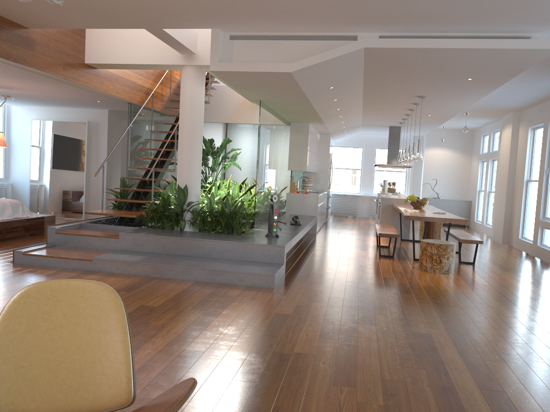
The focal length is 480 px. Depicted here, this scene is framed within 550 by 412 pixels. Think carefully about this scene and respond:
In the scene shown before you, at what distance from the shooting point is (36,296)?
187 centimetres

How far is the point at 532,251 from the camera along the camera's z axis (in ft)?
27.8

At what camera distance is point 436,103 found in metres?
7.98

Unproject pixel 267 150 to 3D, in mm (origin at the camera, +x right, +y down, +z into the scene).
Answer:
(-125, -893, 7650)

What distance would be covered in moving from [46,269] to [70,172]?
17.4ft

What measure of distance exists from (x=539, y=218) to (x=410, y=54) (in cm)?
488

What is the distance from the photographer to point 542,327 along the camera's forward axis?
415 centimetres

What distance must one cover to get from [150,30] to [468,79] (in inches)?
153

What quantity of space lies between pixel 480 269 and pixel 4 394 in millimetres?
6469

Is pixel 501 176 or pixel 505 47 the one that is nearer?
pixel 505 47

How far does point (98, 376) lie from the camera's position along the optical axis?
1793mm

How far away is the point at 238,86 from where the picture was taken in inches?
234

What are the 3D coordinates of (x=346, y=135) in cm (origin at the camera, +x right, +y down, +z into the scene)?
(203, -200, 1361)

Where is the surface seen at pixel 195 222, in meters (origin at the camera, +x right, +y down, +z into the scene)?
(-1.07, 0.23, 6.39)

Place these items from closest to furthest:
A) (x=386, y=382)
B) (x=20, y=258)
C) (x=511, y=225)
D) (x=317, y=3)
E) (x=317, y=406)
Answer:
(x=317, y=406) → (x=386, y=382) → (x=317, y=3) → (x=20, y=258) → (x=511, y=225)

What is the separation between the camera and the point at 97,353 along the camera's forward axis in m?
1.83

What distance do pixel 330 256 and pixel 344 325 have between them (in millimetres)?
3293

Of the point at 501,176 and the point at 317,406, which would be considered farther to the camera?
the point at 501,176

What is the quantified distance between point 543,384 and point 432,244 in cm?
345

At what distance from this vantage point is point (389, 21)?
4.52 m

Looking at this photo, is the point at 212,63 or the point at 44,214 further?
the point at 44,214

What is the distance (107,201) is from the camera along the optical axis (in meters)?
10.2

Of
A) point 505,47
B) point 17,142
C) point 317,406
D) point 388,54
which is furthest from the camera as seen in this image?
point 17,142
